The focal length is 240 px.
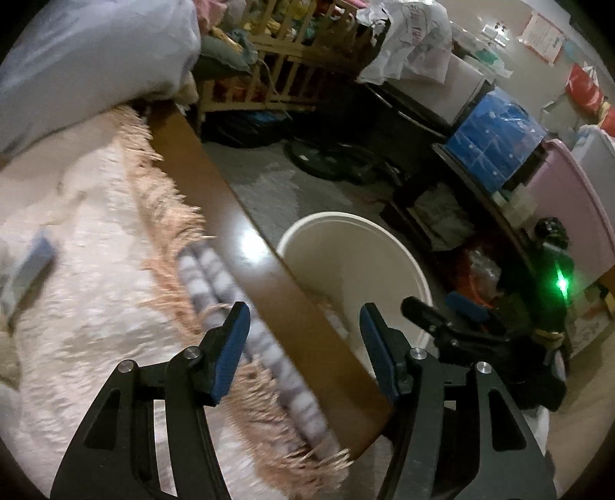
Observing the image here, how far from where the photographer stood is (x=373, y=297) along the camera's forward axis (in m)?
0.47

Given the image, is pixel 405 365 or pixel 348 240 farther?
pixel 348 240

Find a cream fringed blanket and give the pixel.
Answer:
(77,246)

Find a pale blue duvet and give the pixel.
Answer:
(77, 58)

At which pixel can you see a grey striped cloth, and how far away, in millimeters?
[221,279], 149 millimeters

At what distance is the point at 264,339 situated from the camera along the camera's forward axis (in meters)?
0.14

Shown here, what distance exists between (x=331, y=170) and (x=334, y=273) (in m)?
0.72

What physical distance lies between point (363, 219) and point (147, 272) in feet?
1.15

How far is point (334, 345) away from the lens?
6.62 inches

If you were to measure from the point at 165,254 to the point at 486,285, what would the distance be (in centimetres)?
102.7

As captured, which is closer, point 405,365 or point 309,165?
point 405,365

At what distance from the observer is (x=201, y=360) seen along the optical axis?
72mm

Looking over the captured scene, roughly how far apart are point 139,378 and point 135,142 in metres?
0.25

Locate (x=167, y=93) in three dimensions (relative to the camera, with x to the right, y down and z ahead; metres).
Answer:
(-0.197, -0.226, 0.242)

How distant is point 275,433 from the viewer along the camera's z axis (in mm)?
107

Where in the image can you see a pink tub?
(569, 200)

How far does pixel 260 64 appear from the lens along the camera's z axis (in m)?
0.70

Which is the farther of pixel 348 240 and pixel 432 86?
pixel 432 86

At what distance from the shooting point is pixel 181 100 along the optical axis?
0.991ft

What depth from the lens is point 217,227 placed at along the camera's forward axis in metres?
0.20

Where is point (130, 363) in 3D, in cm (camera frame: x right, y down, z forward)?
(-6.4, 4.2, 6.2)
